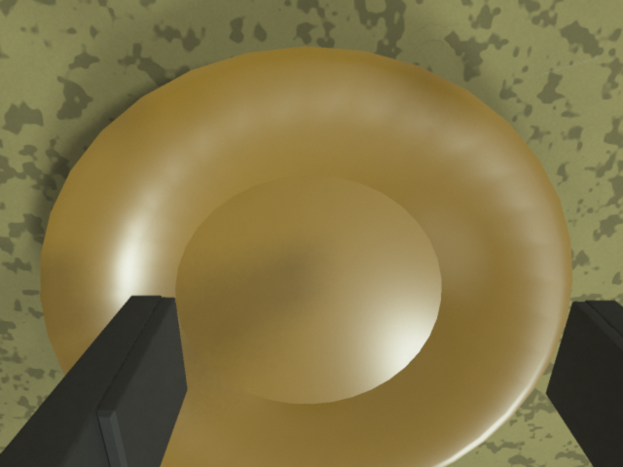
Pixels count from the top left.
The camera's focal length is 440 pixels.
Input: What is the Euclidean distance from the gripper fingertips to the plate at (319, 258)? (in meters) No need to be exact.
Output: 0.05 meters.
Input: Could you estimate how far the surface at (316, 202) is from the fingertips of the gripper? (in meters) No need to be exact.
Output: 0.05 meters.
Input: wrist camera vertical offset from the tool axis to the surface at (226, 102)
(in meters) No need to be exact.
Output: Up: 0.03 meters.
